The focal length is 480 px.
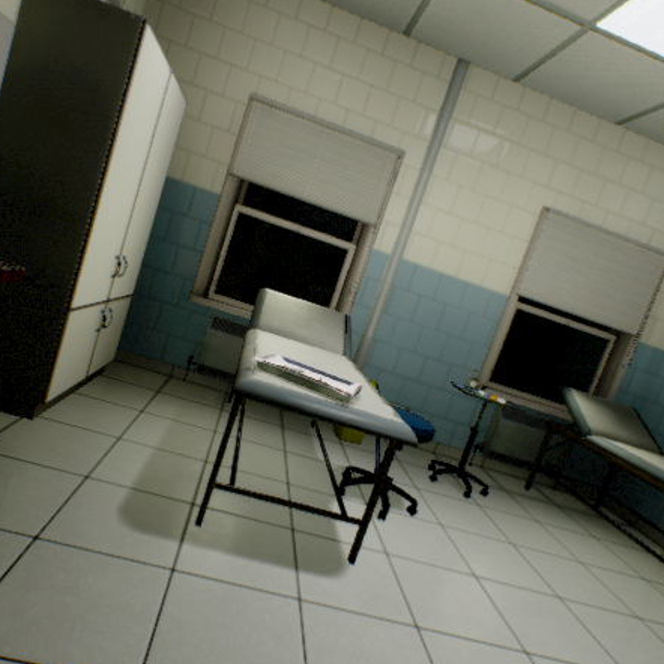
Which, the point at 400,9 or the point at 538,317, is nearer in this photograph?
the point at 400,9

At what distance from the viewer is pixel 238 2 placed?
380 cm

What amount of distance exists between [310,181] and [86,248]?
6.87 feet

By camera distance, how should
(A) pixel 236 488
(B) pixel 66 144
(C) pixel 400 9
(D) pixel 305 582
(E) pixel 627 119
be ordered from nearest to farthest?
(D) pixel 305 582, (A) pixel 236 488, (B) pixel 66 144, (C) pixel 400 9, (E) pixel 627 119

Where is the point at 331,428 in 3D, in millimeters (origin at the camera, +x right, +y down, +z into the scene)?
(-14, 854, 4214)

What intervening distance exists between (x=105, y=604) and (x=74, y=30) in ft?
8.21

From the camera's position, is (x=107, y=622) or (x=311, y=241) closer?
(x=107, y=622)

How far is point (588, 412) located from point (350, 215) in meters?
2.62

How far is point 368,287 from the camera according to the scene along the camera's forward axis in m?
4.26

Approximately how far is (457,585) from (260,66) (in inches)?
153

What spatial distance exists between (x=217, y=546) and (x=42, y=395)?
130 cm

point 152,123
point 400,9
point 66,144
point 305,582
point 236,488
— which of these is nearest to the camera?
point 305,582

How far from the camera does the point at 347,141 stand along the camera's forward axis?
402 centimetres

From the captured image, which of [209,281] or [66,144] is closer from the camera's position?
[66,144]

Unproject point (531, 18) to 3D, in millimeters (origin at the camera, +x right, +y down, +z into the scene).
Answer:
(1325, -2093, 3299)

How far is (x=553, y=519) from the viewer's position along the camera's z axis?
3861 mm

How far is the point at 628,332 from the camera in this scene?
4.60m

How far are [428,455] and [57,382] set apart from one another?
10.3 feet

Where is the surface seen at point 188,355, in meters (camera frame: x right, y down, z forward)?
(-1.25, 0.21, 4.13)

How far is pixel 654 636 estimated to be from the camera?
2.55 meters

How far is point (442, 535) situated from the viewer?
2863mm

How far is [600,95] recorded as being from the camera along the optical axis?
3.95 meters

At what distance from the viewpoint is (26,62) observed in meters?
2.27
